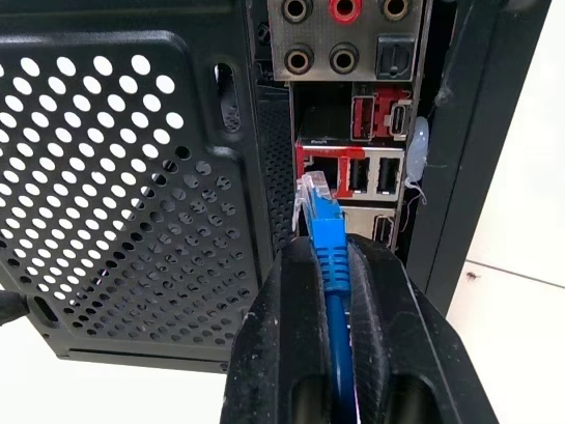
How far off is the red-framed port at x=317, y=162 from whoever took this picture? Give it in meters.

0.128m.

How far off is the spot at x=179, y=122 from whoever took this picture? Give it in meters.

0.118m.

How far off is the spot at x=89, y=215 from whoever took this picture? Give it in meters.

0.146m.

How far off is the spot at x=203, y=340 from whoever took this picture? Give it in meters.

0.191m.

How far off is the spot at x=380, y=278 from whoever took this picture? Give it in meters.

0.071m.

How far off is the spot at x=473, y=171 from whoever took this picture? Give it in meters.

0.121m.

